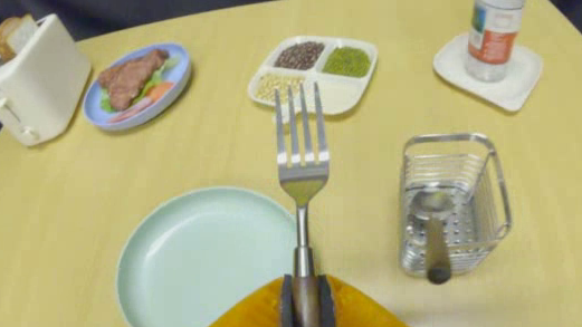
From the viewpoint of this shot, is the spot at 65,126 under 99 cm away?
Yes.
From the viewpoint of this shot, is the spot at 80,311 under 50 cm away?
Yes.
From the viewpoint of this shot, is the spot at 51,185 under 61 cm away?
Yes.
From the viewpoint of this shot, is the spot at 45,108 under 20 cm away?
No.
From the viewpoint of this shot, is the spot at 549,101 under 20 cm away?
No.
